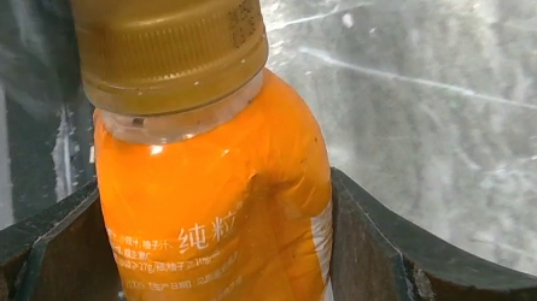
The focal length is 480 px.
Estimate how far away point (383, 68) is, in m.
0.27
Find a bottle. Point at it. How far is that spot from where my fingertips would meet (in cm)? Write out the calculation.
Where the fingertips would meet: pixel (226, 180), depth ≈ 14.9 cm
Bottle: pixel (211, 159), depth ≈ 9.3 cm
Forward = object depth - fingertip depth = 9.3 - 14.9 = -5.6 cm
Right of the fingertips ≈ -0.1 cm
Down from the fingertips ≈ -1.1 cm
Straight-line distance = √(forward² + right² + down²) = √((-5.6)² + (-0.1)² + (-1.1)²) = 5.7 cm
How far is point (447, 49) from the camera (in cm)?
25.9
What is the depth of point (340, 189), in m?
0.12
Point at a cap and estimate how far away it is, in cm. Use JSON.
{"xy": [170, 30], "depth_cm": 8.1}
